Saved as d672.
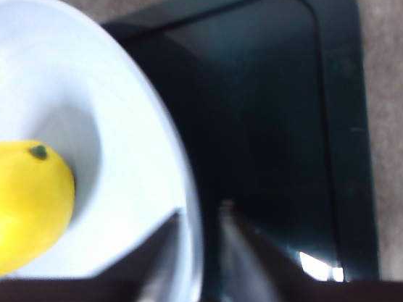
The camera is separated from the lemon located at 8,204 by 13.1 centimeters.
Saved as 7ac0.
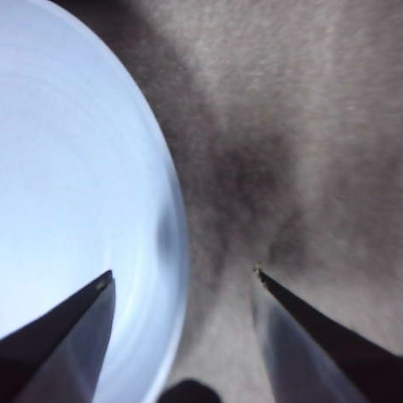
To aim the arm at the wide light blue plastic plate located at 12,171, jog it 7.6 centimeters to the left and 2.4 centimeters up.
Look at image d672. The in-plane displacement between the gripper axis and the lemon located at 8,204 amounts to 7.8 centimeters to the left and 0.6 centimeters up.
